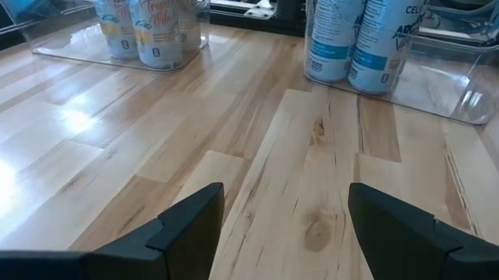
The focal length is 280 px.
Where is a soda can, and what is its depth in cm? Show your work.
Location: (112, 6)
Endpoints: (100, 26), (131, 20)
Apparent size = sqrt((131 - 100)**2 + (26 - 20)**2) = 32 px
Real size ~ 4.2 cm
Distance from the camera = focal length * real size / apparent size = 280 * 4.2 / 32 = 36.8 cm
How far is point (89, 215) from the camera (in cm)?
19.7
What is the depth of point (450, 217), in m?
0.213
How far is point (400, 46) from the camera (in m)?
0.304
